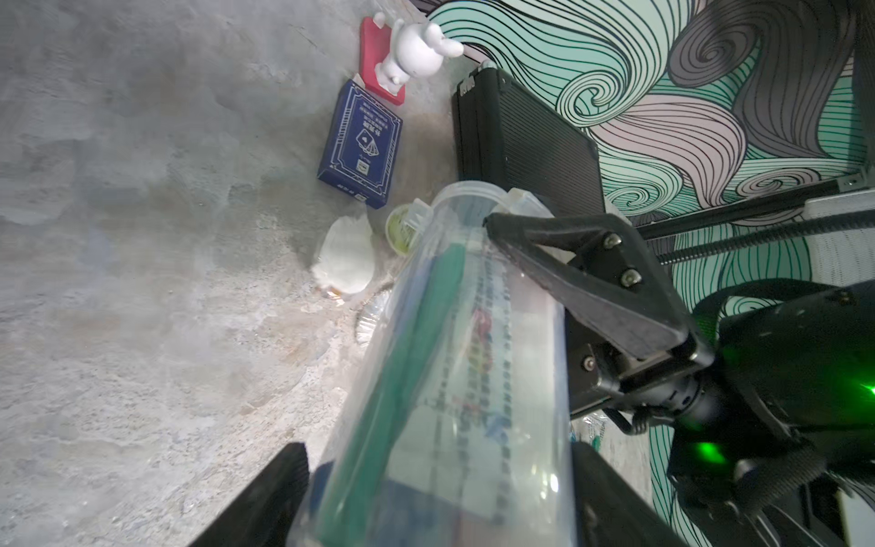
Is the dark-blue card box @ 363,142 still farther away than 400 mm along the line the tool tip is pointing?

No.

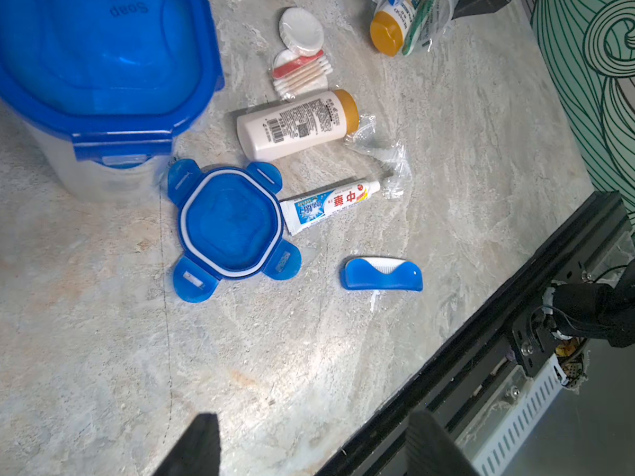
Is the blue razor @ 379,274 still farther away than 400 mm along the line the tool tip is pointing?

No.

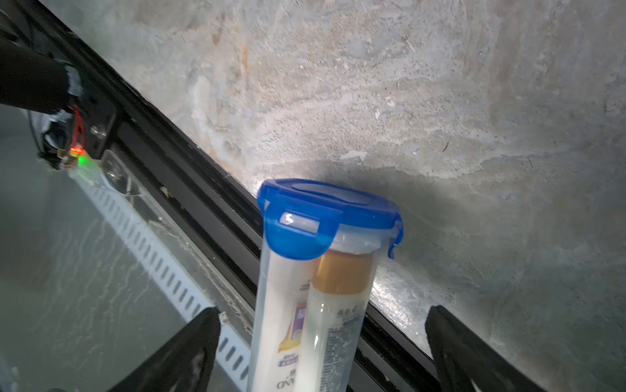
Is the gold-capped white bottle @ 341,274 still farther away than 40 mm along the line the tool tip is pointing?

No.

